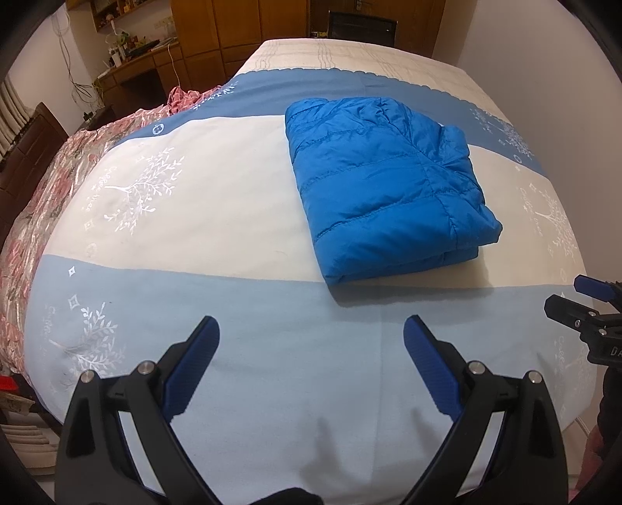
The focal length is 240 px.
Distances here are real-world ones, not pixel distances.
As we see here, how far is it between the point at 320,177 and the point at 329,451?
293 mm

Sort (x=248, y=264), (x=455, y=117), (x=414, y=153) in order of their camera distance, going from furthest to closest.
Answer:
(x=455, y=117), (x=248, y=264), (x=414, y=153)

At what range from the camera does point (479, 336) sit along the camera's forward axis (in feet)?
0.763

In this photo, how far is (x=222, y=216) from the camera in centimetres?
30.8

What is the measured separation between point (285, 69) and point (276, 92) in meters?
0.167

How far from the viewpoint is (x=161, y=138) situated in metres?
0.398

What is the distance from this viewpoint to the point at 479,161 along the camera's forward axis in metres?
0.372

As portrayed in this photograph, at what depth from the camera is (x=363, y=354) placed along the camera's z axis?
0.231 meters

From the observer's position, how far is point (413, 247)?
0.673ft

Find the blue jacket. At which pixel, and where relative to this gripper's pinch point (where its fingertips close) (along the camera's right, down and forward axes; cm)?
[389,181], offset (7.9, -11.0, 9.3)

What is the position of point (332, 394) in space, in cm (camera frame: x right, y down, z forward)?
(2.2, 14.0, 21.3)

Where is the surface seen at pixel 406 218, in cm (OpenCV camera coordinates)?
(8.7, -3.4, 20.6)

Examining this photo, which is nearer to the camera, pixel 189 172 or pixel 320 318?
pixel 320 318

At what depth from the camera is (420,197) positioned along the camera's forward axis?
213mm

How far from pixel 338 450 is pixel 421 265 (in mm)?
223

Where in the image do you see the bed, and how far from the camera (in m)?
(240, 303), 0.256 m

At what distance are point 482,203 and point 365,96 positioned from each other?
1.295ft

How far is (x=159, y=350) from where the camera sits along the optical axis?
0.755ft

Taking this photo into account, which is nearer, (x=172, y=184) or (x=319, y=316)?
(x=319, y=316)
